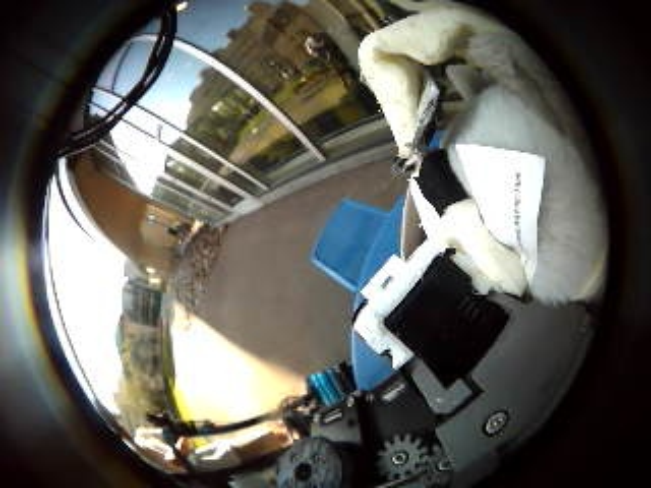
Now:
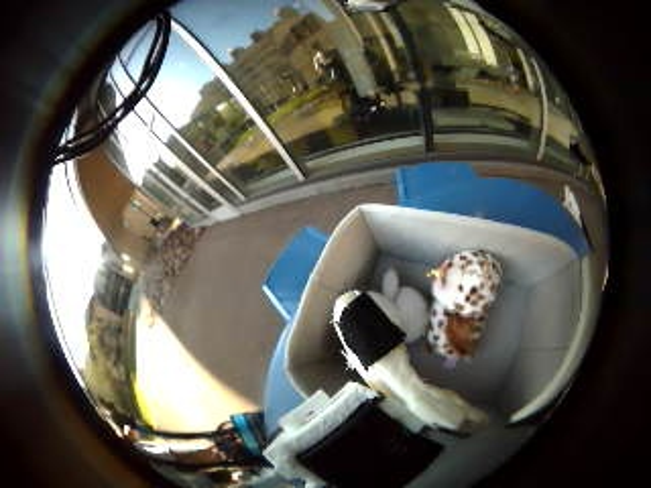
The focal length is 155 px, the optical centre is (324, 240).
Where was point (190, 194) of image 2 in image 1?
[207, 193]
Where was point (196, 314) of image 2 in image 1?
[237, 305]
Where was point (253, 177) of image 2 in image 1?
[271, 166]
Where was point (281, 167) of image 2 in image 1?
[298, 152]
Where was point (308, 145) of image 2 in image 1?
[320, 126]
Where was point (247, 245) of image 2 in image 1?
[277, 231]
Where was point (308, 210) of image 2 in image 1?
[332, 188]
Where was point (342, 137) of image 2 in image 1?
[352, 115]
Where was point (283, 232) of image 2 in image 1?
[313, 213]
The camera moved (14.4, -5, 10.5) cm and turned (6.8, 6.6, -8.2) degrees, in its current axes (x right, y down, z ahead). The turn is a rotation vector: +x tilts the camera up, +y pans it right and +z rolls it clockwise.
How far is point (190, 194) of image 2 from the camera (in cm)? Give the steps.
Same point in image 1: (207, 193)
Lens distortion: too large to triangulate
Depth ~ 229.2 cm
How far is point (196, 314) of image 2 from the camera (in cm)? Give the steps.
Same point in image 1: (237, 305)
Lens distortion: too large to triangulate
Depth ~ 175.2 cm
